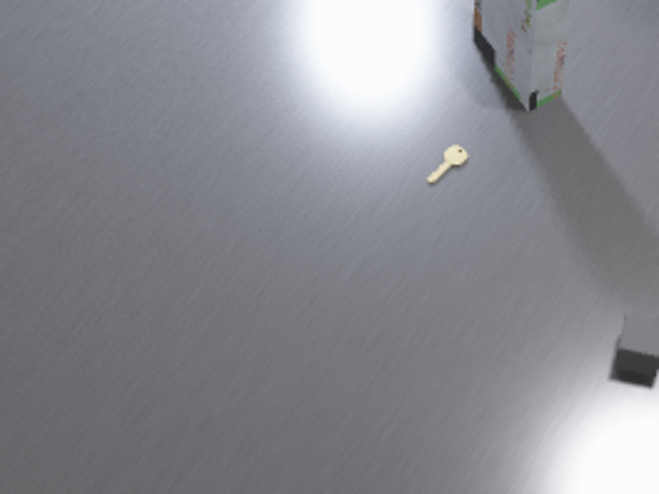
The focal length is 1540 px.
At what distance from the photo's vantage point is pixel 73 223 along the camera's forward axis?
1.418 metres

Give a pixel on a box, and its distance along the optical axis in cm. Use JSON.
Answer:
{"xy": [520, 8], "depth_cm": 135.2}

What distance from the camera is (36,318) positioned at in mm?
1369

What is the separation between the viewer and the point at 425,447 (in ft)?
4.194

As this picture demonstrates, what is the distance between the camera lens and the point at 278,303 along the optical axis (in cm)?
136.0
